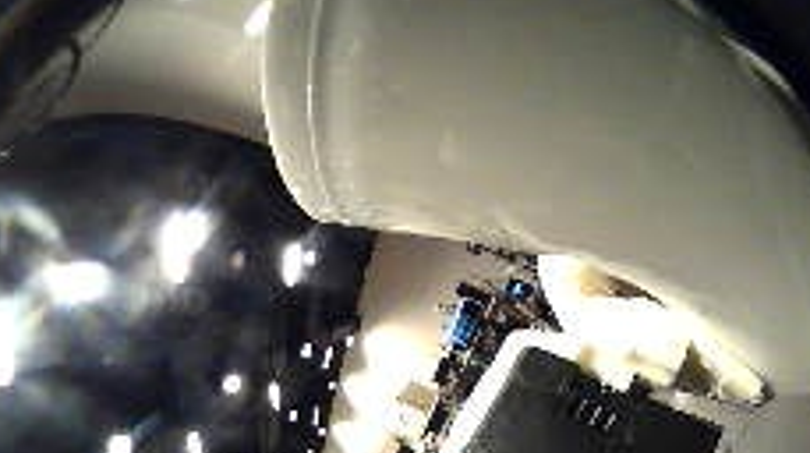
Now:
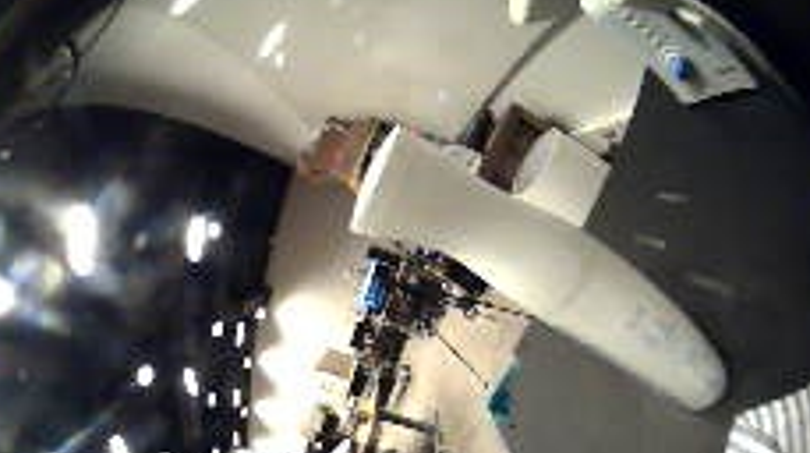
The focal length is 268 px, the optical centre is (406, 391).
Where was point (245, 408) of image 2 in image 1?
[323, 428]
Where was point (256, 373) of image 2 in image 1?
[338, 396]
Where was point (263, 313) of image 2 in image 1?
[352, 340]
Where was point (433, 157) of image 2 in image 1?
moved
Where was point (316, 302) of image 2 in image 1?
[404, 334]
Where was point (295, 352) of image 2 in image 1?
[379, 380]
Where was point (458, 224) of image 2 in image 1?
moved
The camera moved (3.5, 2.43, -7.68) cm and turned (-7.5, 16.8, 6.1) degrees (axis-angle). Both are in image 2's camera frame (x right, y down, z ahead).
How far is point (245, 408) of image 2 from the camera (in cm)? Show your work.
Match in image 1: (323, 428)
Lens distortion: too large to triangulate
Estimated depth ≈ 688.2 cm
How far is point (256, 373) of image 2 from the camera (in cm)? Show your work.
Match in image 1: (338, 396)
Lens distortion: too large to triangulate
Estimated depth ≈ 657.7 cm
